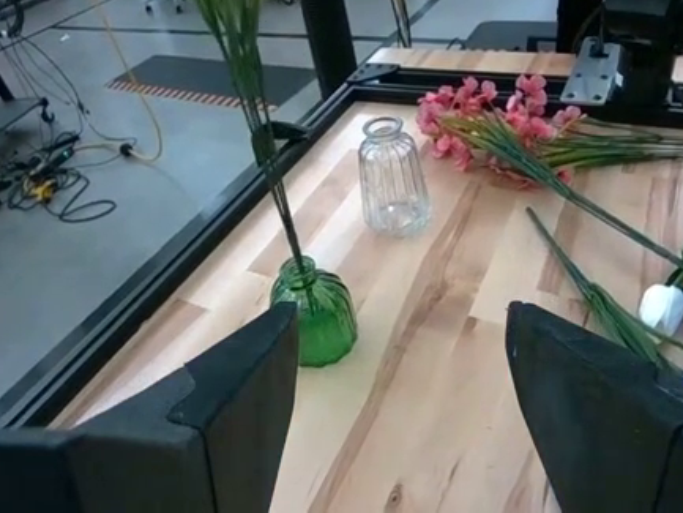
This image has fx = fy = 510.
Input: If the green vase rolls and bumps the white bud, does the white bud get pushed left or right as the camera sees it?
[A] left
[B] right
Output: B
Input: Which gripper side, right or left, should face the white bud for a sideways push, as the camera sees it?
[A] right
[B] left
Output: A
